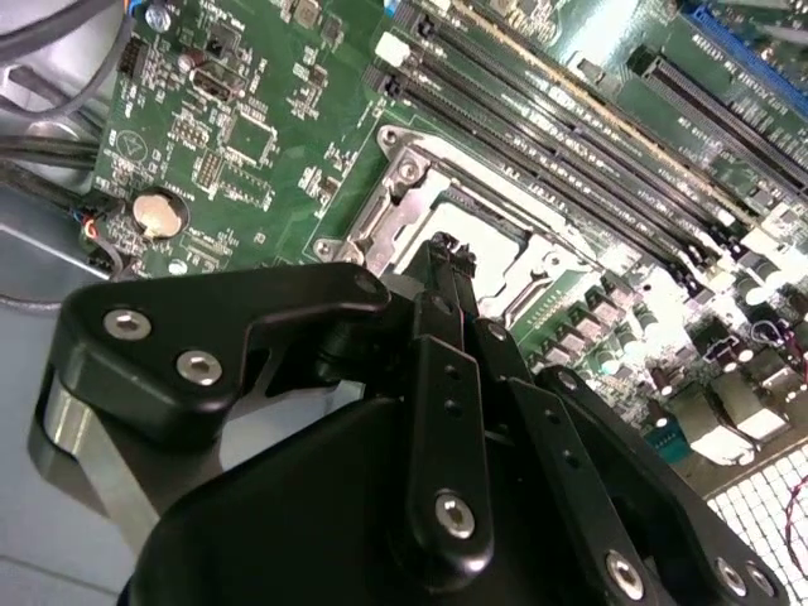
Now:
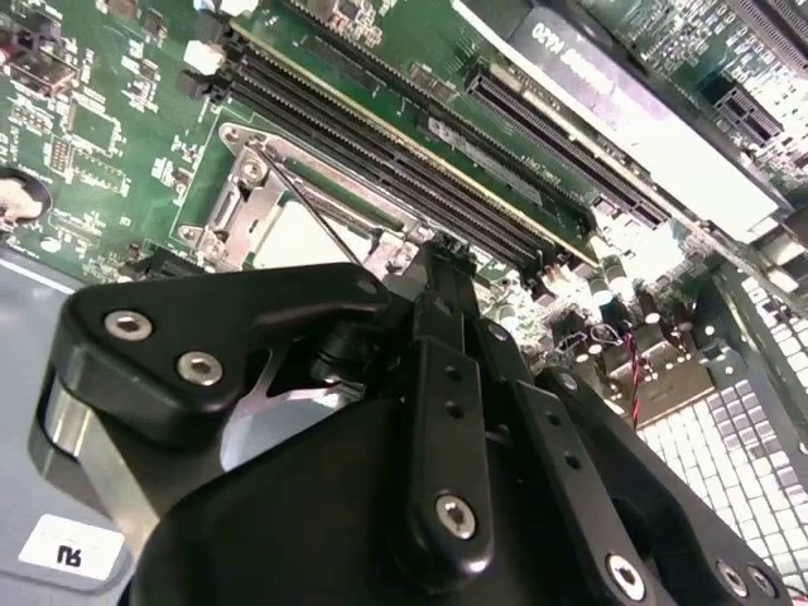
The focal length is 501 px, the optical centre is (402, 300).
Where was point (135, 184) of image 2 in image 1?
[279, 197]
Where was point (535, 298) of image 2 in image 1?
[690, 298]
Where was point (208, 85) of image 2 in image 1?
[391, 78]
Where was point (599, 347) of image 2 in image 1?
[750, 353]
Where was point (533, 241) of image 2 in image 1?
[685, 237]
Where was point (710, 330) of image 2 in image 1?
out of view
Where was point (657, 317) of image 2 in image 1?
out of view
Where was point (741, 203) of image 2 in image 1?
out of view
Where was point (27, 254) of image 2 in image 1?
hidden
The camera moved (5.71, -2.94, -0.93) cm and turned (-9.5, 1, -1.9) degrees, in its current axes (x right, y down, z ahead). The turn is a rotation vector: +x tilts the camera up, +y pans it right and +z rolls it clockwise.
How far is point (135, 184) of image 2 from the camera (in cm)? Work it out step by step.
In image 1: (279, 197)
Lens distortion: small
Corrected for the turn = (279, 197) rotated by (9.5, -1, 1.9) degrees = (268, 101)
Disparity in x = 268 - 135 = 133 px
Pixels from centre = 268 - 402 = -134 px
Depth = (focal length · move right - pixels from centre · move ahead) / disparity = (501 · 5.71 - (-134) · (-0.93)) / 133 = (2860.71 - 124.62) / 133 = 2736.09 / 133 = 20.6 cm
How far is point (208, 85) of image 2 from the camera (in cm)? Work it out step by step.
In image 1: (391, 78)
Lens distortion: small
Corrected for the turn = (391, 78) rotated by (9.5, -1, 1.9) degrees = (390, -31)
Disparity in x = 390 - 208 = 182 px
Pixels from centre = 390 - 402 = -12 px
Depth = (focal length · move right - pixels from centre · move ahead) / disparity = (501 · 5.71 - (-12) · (-0.93)) / 182 = (2860.71 - 11.16) / 182 = 2849.55 / 182 = 15.7 cm
